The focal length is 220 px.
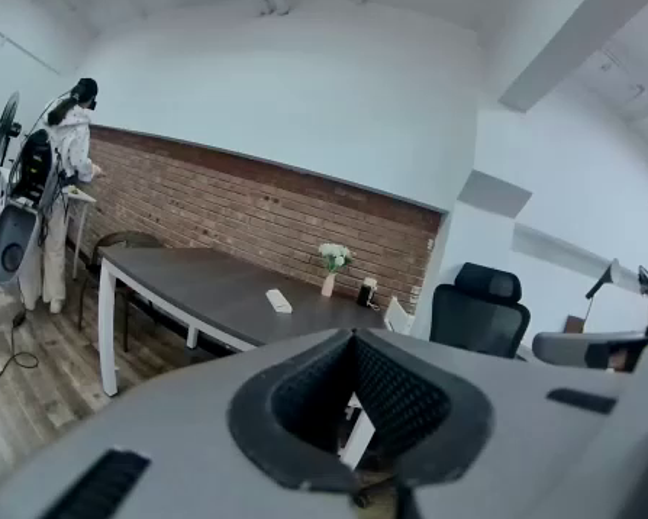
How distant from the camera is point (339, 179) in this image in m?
1.209

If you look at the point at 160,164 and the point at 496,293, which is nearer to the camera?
the point at 496,293

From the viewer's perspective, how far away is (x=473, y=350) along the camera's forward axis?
922 millimetres

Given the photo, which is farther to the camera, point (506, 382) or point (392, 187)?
point (392, 187)

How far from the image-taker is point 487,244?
102.7cm

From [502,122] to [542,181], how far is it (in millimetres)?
465

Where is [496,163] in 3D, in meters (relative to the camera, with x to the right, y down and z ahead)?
(0.891, -0.470, 0.850)

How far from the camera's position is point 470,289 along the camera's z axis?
979 mm

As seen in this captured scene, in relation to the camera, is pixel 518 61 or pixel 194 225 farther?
pixel 194 225

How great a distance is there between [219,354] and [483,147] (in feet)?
7.048

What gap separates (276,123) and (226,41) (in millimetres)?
1122

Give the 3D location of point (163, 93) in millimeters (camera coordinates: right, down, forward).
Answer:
(-1476, -1362, 1369)

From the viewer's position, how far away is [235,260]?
139.0 centimetres

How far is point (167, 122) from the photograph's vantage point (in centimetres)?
136.7

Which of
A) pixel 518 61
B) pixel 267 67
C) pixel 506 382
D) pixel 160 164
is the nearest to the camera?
pixel 506 382

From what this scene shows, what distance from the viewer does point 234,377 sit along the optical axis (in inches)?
2.71

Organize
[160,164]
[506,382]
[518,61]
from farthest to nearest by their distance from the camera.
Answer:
[160,164], [518,61], [506,382]

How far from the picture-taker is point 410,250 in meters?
1.289

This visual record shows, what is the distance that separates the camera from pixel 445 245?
42.70 inches

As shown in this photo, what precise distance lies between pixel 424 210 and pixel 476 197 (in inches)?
13.19

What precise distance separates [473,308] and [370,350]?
1.145 metres

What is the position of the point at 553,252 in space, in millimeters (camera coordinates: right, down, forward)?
(1531, 33, 1034)

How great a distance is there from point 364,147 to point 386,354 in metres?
1.287
